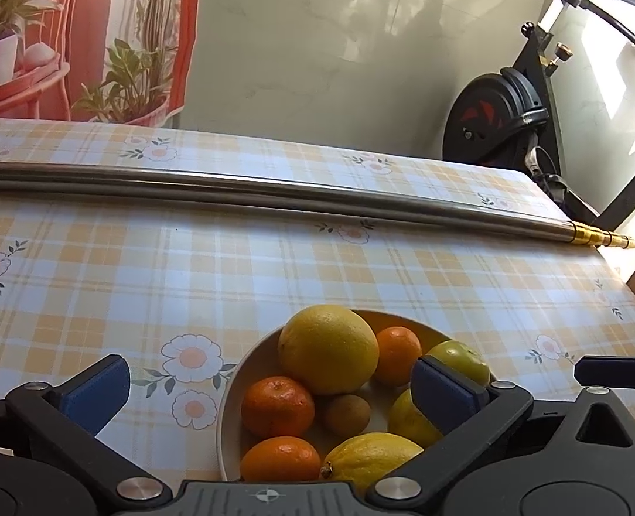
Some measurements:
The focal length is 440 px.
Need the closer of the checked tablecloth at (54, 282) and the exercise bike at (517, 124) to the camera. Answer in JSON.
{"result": "checked tablecloth"}
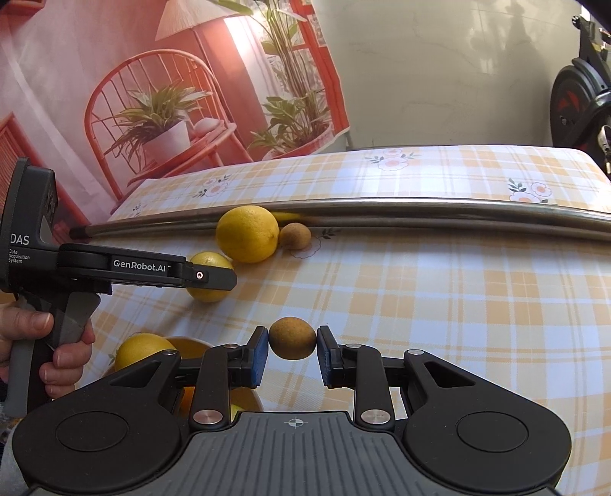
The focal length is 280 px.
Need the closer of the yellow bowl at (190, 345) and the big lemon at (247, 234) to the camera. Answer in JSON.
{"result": "yellow bowl"}
